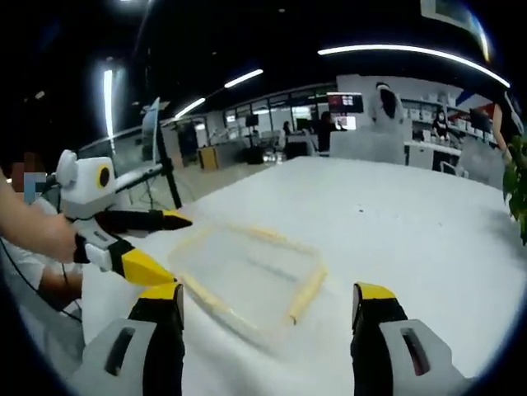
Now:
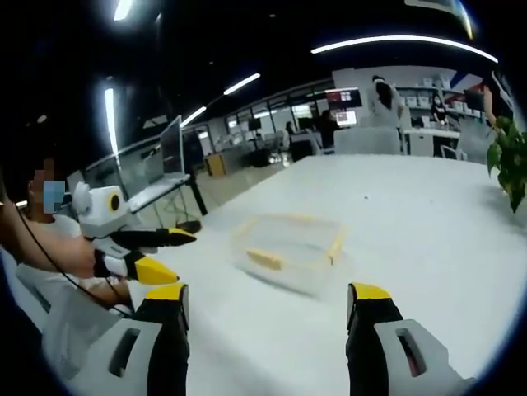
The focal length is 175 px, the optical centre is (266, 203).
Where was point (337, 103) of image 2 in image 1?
[337, 107]
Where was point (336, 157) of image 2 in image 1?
[331, 160]
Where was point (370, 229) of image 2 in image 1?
[363, 256]
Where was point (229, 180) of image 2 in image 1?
[219, 174]
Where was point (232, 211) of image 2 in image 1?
[202, 211]
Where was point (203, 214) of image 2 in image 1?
[178, 207]
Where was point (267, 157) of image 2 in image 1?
[261, 154]
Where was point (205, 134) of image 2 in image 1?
[202, 125]
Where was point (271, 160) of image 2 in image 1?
[265, 158]
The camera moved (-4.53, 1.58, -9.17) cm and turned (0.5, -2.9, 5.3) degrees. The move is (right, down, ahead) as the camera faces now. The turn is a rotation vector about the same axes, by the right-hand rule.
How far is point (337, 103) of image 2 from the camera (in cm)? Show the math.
Match in image 1: (337, 107)
Lens distortion: too large to triangulate
Depth ~ 259.7 cm
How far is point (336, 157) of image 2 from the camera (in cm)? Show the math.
Match in image 1: (331, 160)
Lens distortion: too large to triangulate
Depth ~ 99.3 cm
